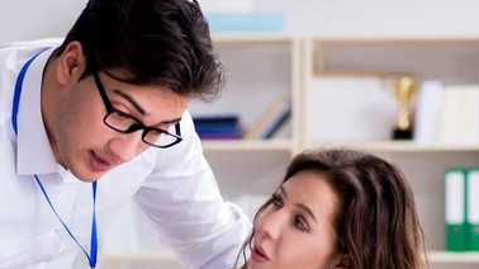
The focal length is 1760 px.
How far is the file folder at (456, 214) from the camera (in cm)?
606.0
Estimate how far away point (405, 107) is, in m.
6.18
